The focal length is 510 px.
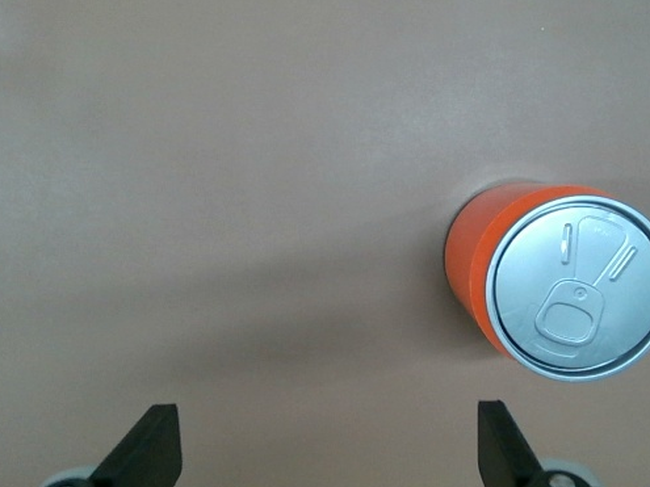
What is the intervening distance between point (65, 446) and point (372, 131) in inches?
23.42

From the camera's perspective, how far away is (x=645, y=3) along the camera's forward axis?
57.2 cm

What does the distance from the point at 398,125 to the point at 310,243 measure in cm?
18.6

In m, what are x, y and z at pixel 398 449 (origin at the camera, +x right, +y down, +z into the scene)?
(0.099, 0.275, 0.680)

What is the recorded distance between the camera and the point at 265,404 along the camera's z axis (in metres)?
0.690

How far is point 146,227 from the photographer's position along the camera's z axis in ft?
2.209

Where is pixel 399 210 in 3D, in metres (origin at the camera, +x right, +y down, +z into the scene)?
(0.095, -0.042, 0.637)

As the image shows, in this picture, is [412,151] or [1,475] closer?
[412,151]

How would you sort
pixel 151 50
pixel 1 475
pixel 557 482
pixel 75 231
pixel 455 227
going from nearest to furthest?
pixel 557 482
pixel 455 227
pixel 151 50
pixel 75 231
pixel 1 475

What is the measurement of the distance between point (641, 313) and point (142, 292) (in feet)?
1.893

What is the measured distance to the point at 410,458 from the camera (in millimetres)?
680

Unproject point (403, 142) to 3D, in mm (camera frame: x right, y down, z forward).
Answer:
(99, -126, 625)

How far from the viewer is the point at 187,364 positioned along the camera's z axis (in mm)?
693

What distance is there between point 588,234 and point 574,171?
21.9 centimetres

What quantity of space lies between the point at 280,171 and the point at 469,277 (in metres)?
0.284

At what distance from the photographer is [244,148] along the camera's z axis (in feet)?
2.121

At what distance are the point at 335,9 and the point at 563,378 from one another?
0.485m

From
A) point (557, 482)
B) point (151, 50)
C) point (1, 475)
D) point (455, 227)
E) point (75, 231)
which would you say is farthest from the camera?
point (1, 475)

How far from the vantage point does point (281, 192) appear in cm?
64.9

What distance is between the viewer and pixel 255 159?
647 millimetres

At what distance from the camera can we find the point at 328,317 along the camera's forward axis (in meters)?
0.666

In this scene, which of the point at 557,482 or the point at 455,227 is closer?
the point at 557,482

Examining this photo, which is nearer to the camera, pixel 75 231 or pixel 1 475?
pixel 75 231
